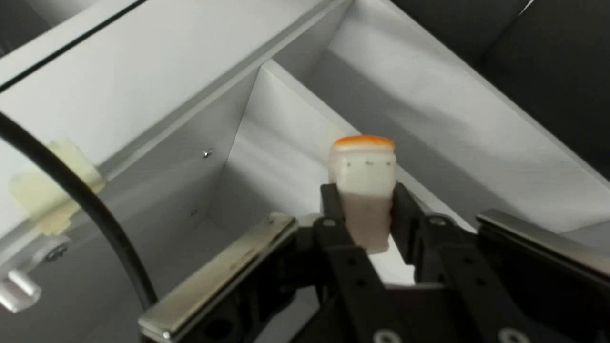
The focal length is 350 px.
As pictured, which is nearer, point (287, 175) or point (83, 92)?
point (83, 92)

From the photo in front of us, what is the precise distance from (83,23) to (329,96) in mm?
209

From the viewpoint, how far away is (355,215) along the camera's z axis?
16.0 cm

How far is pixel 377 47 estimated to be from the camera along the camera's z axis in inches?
10.38

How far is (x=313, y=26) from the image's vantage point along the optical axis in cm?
21.4

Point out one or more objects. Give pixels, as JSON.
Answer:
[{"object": "black cable", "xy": [90, 204]}]

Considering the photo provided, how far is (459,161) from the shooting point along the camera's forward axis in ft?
0.934

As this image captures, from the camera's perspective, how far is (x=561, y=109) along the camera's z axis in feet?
0.829

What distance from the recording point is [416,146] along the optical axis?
300mm

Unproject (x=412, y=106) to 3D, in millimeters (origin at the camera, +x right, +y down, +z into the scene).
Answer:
(86, -52, 278)

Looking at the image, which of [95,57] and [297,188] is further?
[297,188]

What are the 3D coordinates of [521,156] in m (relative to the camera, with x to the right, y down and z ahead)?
(0.157, -0.011, 0.252)

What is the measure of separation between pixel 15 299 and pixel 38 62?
0.282ft

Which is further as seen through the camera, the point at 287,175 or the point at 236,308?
the point at 287,175

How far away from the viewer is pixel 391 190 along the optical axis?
161mm

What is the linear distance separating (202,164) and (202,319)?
0.507 ft

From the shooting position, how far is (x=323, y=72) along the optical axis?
0.306m

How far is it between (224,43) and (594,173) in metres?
0.252
